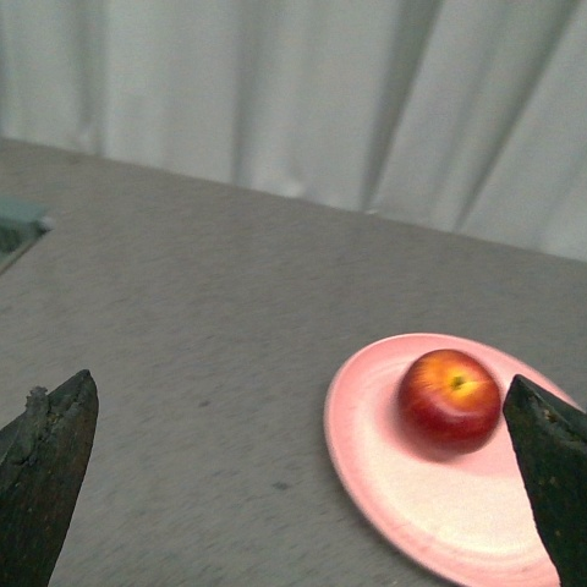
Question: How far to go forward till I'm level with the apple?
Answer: 195mm

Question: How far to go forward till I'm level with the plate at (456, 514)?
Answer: 152mm

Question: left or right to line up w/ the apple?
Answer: right

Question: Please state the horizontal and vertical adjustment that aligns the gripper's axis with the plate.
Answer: right: 142mm and down: 249mm

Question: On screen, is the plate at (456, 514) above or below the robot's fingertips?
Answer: below

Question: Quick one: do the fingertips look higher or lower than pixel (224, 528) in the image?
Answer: higher

